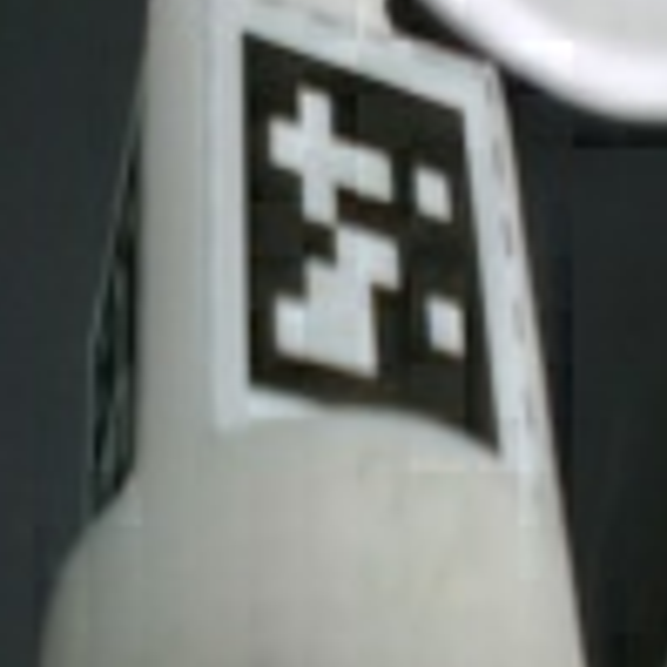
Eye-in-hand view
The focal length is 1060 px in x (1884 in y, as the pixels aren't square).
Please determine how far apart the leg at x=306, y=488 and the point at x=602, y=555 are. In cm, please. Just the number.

19.1

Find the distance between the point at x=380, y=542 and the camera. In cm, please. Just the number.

7.5

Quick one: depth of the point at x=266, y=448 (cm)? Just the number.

7.6

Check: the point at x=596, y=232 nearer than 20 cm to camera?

nope

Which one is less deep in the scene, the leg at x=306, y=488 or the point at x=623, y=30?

leg at x=306, y=488

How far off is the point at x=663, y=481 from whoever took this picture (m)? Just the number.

0.255

